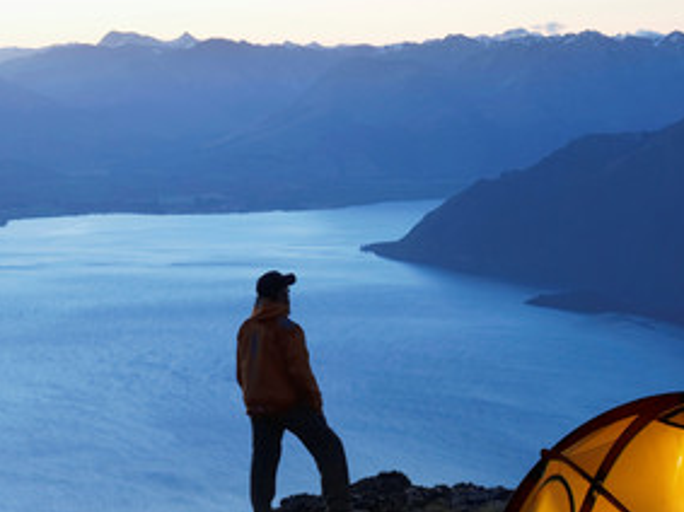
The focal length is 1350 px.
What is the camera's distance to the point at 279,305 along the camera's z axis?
1274 cm

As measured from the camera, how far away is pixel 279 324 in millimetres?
12772

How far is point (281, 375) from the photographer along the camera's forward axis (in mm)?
12709

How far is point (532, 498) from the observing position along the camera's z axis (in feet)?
33.6

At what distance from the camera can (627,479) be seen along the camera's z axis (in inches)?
372

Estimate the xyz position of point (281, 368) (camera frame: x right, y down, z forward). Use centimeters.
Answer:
(-57, 107, 1270)

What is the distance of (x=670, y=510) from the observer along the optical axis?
9278 mm

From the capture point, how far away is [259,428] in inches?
506

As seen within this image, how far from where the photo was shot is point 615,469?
9497 mm

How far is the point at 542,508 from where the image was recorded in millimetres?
10003
